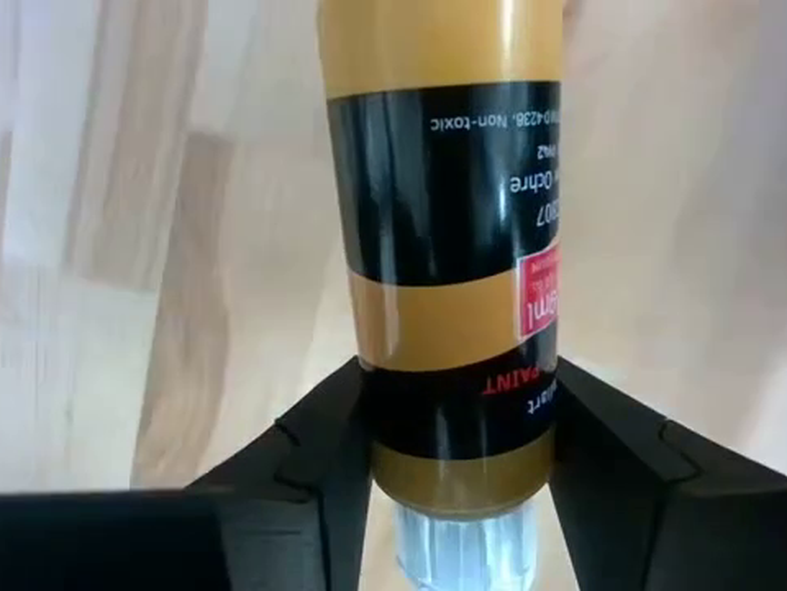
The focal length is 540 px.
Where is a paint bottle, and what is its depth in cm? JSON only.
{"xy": [441, 66], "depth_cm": 6.4}
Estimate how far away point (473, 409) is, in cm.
7.7
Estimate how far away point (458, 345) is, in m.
0.074
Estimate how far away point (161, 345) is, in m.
0.145
